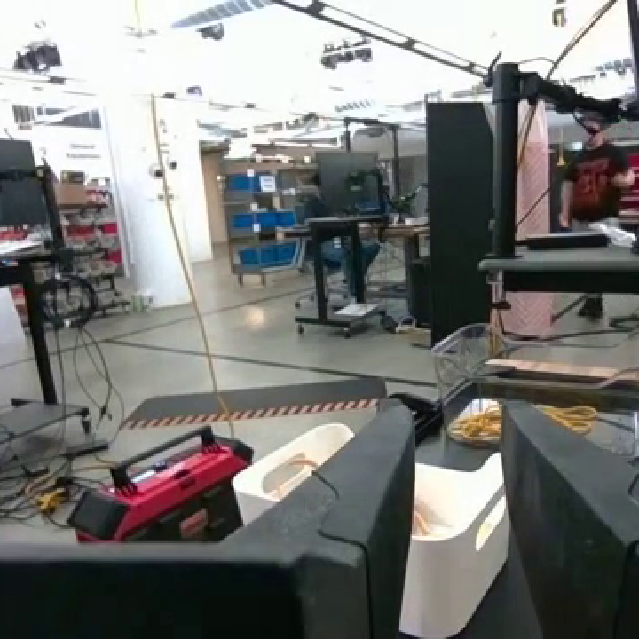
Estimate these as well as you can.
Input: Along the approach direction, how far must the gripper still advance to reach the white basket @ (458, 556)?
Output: 7.6 inches in the pointing direction.
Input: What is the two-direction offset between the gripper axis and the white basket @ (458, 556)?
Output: It's 0.9 inches right and 8.1 inches down.
